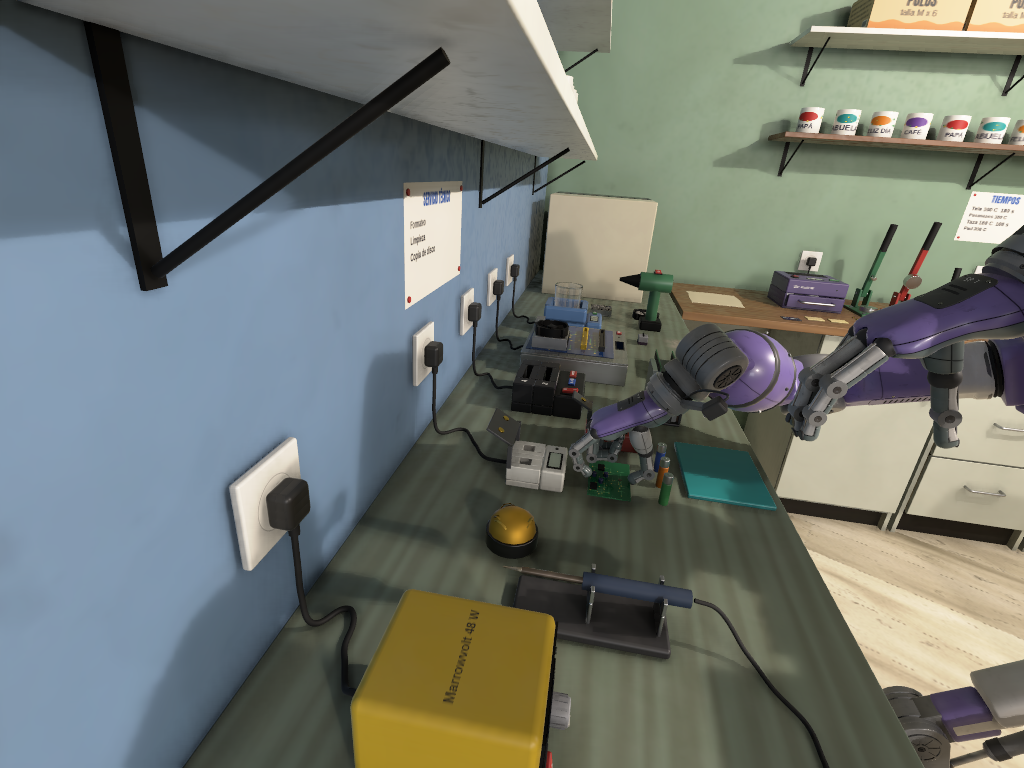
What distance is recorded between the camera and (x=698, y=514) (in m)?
0.723

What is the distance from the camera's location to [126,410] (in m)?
0.301

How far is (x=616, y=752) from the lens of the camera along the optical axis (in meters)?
0.416

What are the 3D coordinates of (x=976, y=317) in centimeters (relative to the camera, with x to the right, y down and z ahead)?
(32.6, -4.7, 35.9)

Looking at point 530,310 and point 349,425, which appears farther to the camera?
point 530,310

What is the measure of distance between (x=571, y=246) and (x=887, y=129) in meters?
1.260

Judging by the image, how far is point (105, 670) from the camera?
1.014 ft

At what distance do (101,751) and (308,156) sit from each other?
14.76 inches

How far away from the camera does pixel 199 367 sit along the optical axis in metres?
0.354

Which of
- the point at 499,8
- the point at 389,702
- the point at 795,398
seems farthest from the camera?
the point at 795,398

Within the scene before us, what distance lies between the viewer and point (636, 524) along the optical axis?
69.3 centimetres

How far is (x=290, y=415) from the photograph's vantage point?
0.475 meters

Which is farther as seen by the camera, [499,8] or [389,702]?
[389,702]

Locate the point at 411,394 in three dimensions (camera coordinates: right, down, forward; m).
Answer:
(-0.159, 0.017, 0.812)

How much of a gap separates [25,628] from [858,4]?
8.667 feet

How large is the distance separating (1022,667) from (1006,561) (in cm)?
162.7

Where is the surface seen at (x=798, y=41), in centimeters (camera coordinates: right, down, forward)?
(106.7, -127.6, 190.9)

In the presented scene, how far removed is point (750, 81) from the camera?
2046 millimetres

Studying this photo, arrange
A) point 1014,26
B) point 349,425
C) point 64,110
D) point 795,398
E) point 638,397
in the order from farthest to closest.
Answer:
point 1014,26 → point 638,397 → point 349,425 → point 795,398 → point 64,110

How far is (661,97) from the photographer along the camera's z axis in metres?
2.117

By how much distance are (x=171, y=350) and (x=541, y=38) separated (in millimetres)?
286

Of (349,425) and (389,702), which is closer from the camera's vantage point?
(389,702)

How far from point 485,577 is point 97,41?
0.540 metres
